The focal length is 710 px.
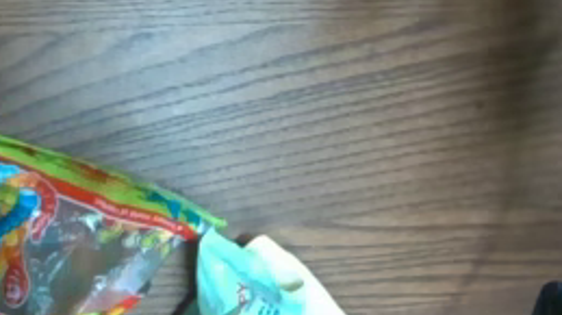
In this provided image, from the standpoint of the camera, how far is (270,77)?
43.3 centimetres

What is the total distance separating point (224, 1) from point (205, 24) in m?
0.019

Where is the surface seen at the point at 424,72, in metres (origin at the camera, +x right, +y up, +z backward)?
(0.087, 0.054, -0.464)

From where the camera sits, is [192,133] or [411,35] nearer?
[192,133]

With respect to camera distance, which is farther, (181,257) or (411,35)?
(411,35)

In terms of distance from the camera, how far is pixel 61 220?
359 millimetres

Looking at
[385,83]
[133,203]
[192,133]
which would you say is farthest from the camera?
[385,83]

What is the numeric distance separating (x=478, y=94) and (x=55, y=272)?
0.285 m

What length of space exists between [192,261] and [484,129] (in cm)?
20.4

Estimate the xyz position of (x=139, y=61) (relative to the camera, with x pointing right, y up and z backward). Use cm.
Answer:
(-8.4, 5.6, -40.8)

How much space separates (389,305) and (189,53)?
7.76 inches

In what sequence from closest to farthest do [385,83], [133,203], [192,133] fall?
[133,203], [192,133], [385,83]

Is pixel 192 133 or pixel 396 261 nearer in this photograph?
pixel 192 133

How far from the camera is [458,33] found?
47.0 centimetres

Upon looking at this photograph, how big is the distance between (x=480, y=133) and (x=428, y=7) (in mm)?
86

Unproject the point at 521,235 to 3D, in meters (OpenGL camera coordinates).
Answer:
(0.148, -0.047, -0.490)

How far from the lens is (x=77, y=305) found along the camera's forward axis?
0.354 meters

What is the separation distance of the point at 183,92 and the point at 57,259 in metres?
0.124

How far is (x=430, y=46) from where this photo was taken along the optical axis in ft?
1.524

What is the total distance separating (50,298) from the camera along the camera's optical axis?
0.353 meters

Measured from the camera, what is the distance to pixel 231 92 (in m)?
0.427

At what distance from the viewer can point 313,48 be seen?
0.441 metres

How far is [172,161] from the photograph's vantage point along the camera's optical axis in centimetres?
41.8
